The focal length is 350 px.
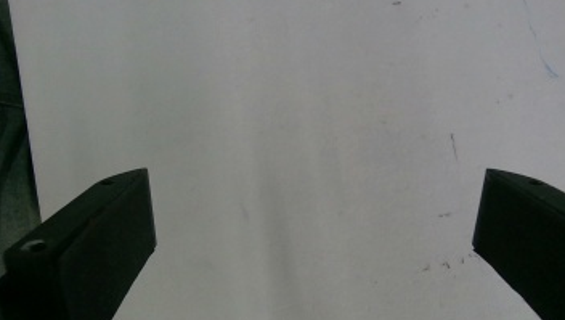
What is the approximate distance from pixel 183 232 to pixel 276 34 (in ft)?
0.41

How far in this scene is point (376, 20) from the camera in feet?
0.67

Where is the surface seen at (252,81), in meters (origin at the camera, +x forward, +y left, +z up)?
(0.201, 0.017, 0.045)

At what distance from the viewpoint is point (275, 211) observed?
7.69 inches

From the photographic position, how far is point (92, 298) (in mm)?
67

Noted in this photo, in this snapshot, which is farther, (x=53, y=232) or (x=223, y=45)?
(x=223, y=45)

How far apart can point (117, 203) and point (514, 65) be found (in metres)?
0.22

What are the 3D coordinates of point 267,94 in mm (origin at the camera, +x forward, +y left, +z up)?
(200, 9, 38)

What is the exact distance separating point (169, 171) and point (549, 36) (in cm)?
23.5

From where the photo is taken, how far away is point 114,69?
201mm

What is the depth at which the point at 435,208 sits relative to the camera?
0.20 m

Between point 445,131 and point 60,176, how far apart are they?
0.723 ft

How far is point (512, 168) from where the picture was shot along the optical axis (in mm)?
199

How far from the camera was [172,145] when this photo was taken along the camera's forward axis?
0.649ft

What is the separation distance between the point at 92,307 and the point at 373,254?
15.6cm

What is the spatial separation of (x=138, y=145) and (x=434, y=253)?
177 mm

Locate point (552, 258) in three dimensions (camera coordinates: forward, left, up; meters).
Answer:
(0.074, -0.058, -0.021)

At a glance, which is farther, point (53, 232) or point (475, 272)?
point (475, 272)

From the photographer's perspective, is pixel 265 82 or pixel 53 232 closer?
pixel 53 232

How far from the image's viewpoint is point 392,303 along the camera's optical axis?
192 millimetres

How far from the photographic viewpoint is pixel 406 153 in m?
0.20
